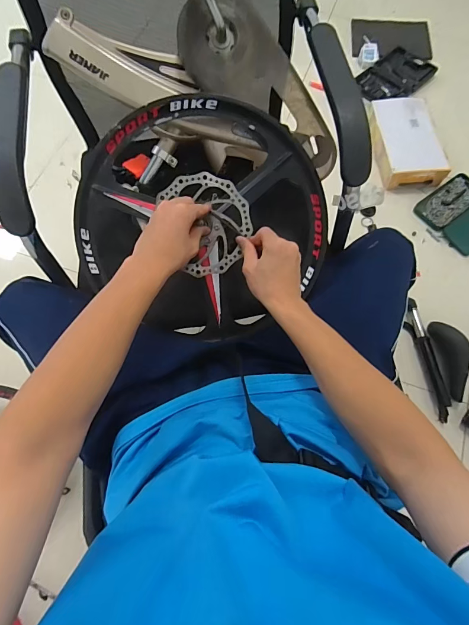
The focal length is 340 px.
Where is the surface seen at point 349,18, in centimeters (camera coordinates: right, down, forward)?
(53.3, -136.3, 158.9)

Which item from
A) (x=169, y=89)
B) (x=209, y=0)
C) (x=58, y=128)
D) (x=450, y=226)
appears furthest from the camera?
(x=58, y=128)

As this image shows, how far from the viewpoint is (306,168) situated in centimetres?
56.4

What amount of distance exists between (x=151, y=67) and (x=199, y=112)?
0.404 feet

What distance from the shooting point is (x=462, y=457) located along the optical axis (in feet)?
3.05

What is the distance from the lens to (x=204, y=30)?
54.8cm

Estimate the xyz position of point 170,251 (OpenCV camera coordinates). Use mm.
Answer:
(-76, -73, 412)

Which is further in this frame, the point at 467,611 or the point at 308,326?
the point at 308,326

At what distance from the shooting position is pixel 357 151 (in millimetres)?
495

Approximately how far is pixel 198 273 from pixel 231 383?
189 mm

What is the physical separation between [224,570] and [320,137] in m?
0.63

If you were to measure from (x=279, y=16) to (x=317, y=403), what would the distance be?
0.65m

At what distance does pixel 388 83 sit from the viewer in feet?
4.50

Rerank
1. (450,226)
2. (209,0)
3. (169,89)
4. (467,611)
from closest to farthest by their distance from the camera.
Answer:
1. (467,611)
2. (209,0)
3. (169,89)
4. (450,226)

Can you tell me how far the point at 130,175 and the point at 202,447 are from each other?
547 millimetres

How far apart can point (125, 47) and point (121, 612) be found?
28.69 inches

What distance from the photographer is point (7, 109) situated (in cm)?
48.5

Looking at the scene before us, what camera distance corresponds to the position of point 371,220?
1.18m

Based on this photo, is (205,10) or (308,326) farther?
(205,10)

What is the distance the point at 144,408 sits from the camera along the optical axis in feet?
1.53

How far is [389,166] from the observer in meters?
1.18

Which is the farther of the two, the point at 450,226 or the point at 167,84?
the point at 450,226

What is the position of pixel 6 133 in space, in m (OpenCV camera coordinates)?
(-0.309, -0.243, 0.467)
